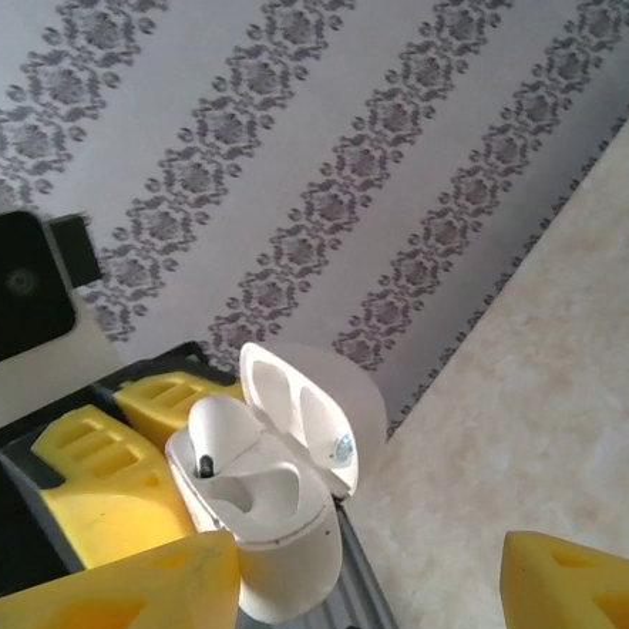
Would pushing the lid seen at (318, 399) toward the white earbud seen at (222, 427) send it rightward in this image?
no

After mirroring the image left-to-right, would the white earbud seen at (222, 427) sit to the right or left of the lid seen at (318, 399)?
right

